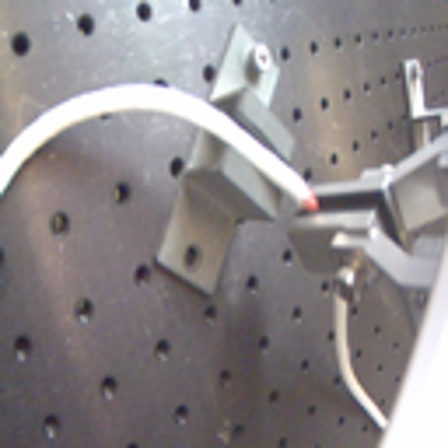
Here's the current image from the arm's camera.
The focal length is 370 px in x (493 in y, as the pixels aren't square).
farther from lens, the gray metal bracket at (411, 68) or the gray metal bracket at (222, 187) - The gray metal bracket at (411, 68).
